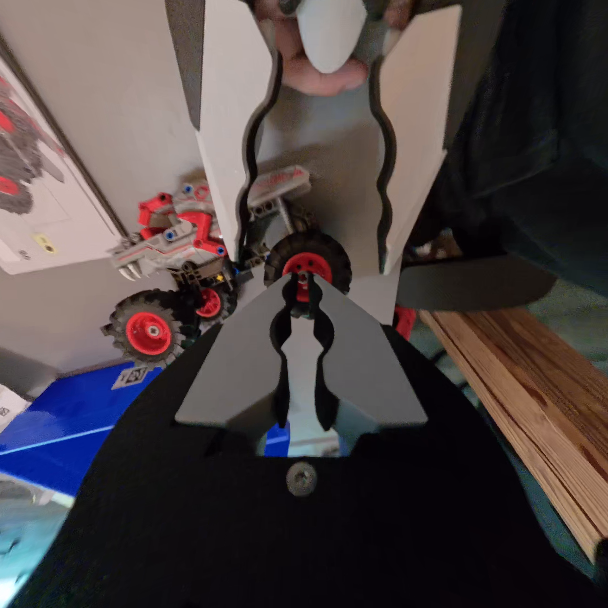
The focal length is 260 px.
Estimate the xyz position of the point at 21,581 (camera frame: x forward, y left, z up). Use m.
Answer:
(3.816, 4.223, -4.147)

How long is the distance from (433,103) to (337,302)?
0.272ft

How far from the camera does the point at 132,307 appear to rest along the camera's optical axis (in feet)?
0.553

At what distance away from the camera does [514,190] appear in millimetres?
233

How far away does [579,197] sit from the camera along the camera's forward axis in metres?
0.198

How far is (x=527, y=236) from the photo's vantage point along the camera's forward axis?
0.837 ft

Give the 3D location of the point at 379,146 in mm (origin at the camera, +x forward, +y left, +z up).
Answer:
(213, -63, 132)

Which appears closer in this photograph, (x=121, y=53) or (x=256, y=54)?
(x=256, y=54)

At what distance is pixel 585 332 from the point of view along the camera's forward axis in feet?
5.496

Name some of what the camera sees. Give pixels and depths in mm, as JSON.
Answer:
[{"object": "grey table", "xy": [98, 98], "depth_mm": 180}]

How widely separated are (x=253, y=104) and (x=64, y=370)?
42.6cm

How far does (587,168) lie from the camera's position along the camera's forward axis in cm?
18.3

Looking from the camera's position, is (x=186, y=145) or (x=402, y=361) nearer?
(x=402, y=361)

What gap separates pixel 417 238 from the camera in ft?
1.196

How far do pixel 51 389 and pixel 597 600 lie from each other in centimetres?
50.5

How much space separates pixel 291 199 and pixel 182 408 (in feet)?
0.683

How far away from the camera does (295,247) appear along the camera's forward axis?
6.06 inches

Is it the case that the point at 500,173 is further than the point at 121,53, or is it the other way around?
the point at 500,173
